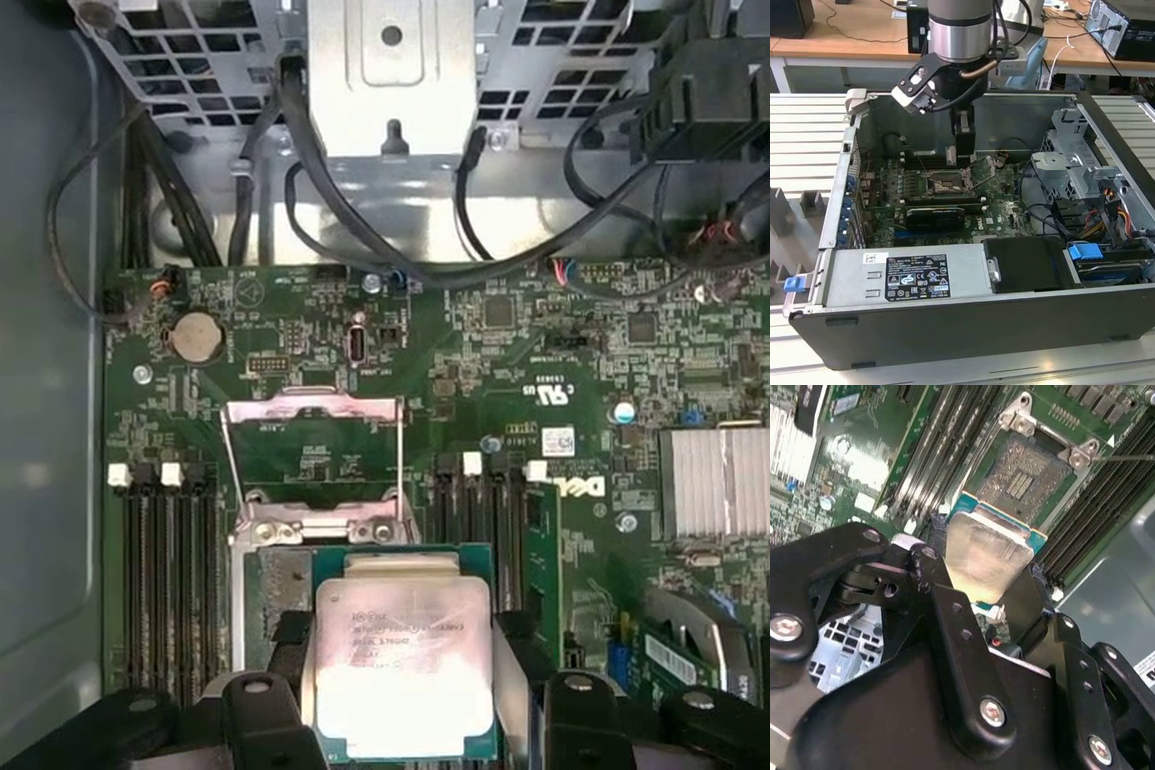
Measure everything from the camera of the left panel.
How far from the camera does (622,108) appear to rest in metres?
0.256

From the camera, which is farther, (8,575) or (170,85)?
(170,85)

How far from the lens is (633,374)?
0.854 ft

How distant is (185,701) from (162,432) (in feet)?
0.350

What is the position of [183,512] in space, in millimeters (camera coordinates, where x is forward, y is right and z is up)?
(250, -80, -51)

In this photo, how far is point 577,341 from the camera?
254 millimetres

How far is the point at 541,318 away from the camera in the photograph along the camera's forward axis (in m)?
0.262

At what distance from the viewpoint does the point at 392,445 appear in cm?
25.7

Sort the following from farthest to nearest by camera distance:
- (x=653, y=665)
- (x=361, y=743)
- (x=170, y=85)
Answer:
(x=170, y=85) > (x=653, y=665) > (x=361, y=743)

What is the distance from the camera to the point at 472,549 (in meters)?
0.168

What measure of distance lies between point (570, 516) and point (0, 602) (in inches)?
8.00

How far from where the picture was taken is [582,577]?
0.834 ft

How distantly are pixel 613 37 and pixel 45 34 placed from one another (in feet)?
0.651

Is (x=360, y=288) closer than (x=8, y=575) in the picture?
No

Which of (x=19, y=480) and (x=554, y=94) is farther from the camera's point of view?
(x=554, y=94)

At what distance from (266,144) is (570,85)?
0.127m

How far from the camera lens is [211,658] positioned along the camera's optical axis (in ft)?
0.816

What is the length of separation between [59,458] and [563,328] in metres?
0.200

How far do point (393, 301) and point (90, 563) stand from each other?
159mm

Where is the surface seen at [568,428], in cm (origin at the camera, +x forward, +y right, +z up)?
(25.8, 7.4, -1.8)

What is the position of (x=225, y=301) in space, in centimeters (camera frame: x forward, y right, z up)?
(26.1, -6.6, 3.5)

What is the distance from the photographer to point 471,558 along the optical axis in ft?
0.546

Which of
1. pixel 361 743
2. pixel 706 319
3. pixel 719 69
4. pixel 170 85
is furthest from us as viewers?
pixel 706 319
